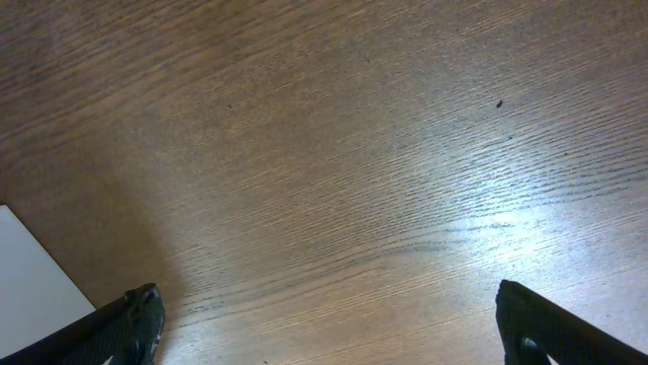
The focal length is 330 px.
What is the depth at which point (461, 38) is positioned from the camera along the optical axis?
0.181m

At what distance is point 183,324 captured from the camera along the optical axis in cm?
26.8

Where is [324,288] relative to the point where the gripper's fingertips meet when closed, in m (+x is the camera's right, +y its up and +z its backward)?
(0.003, -0.048, -0.160)

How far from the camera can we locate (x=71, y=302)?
9.72 inches

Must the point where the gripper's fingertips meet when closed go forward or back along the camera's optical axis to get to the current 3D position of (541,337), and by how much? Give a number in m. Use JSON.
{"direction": "back", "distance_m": 0.019}

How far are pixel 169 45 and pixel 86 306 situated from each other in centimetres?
21.6

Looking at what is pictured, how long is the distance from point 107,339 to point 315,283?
19.0cm

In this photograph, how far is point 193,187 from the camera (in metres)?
0.216

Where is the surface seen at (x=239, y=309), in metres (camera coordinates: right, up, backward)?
(-0.065, -0.103, -0.262)

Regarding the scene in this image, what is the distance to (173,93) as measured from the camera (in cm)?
19.1

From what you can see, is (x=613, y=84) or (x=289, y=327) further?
(x=289, y=327)

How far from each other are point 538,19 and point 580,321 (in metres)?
0.172

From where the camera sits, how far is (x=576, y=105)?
198mm

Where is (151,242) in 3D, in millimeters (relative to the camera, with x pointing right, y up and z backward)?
(-122, -44, -234)

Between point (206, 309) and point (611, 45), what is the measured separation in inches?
12.67

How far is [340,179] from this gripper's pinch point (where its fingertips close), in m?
0.127

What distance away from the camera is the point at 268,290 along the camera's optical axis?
0.254 m

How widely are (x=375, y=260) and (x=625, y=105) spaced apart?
0.184 meters

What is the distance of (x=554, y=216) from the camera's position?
0.230 m

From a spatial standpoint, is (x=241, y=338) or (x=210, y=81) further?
(x=241, y=338)

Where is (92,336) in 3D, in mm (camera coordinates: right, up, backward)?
(-47, -32, -67)

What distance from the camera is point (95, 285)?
0.250m

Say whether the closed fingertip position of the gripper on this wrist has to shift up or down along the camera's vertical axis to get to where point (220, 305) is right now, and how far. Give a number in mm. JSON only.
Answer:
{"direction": "down", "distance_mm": 64}

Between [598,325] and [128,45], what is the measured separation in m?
0.408

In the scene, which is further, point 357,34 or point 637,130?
point 637,130

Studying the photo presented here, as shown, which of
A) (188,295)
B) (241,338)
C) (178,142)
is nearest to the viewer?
(178,142)

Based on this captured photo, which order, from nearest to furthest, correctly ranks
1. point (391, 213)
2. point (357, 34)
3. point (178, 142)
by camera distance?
point (357, 34), point (178, 142), point (391, 213)
